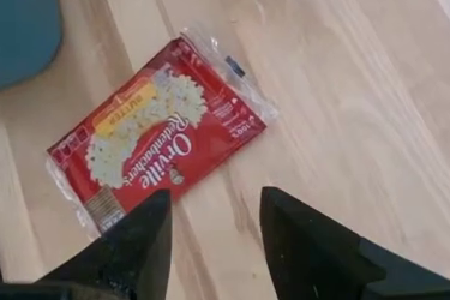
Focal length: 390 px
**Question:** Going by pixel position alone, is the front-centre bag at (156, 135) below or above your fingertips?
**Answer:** Above

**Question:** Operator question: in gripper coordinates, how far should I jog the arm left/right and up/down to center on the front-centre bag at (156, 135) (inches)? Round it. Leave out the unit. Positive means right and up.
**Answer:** [-1, -2]

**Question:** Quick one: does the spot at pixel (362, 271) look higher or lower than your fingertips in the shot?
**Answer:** Lower

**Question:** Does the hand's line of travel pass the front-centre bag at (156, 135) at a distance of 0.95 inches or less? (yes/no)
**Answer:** No

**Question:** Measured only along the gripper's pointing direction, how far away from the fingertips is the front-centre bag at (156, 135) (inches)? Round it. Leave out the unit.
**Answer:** 8

